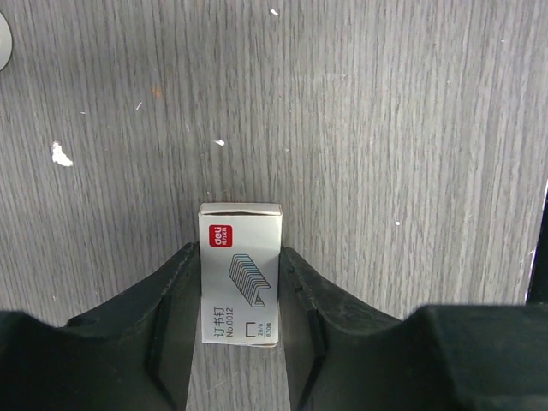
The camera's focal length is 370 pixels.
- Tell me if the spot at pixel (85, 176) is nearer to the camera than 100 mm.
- No
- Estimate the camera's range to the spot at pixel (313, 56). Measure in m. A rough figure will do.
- 0.14 m
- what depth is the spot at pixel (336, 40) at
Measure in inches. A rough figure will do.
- 5 in
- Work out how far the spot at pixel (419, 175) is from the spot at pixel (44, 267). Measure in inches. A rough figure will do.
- 6 in
